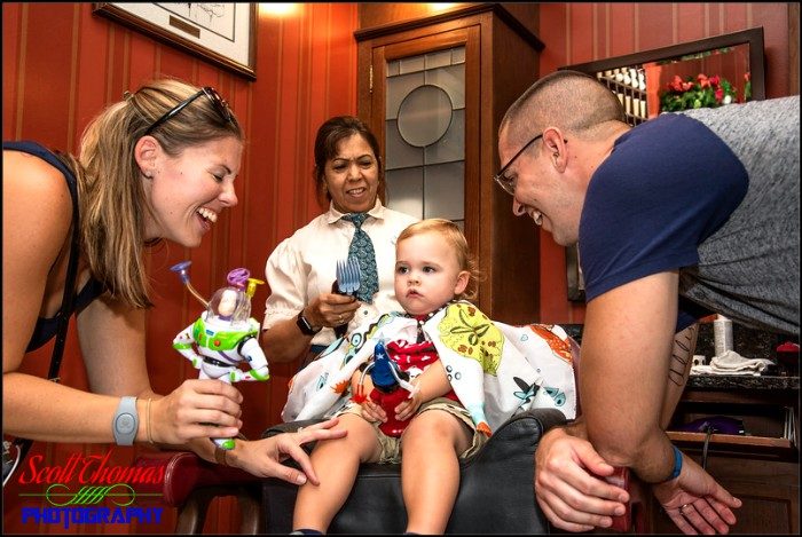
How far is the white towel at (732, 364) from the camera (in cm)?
287.9
